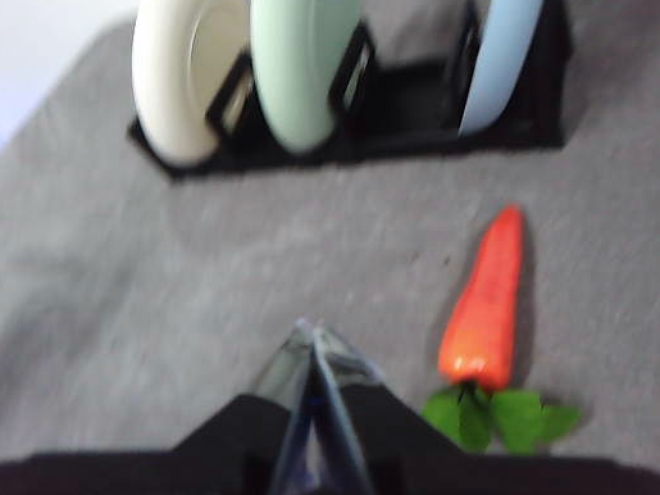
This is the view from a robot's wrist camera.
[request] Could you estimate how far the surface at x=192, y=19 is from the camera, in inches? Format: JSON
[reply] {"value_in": 18.3}
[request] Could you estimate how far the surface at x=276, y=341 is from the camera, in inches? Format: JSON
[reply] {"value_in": 17.1}
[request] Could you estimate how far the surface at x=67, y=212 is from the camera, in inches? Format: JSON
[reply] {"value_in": 27.2}
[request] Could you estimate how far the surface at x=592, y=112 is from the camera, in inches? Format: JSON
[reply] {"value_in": 17.0}
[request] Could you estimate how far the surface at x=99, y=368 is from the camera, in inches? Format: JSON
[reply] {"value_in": 19.7}
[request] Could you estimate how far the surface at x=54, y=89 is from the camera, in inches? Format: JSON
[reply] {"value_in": 38.0}
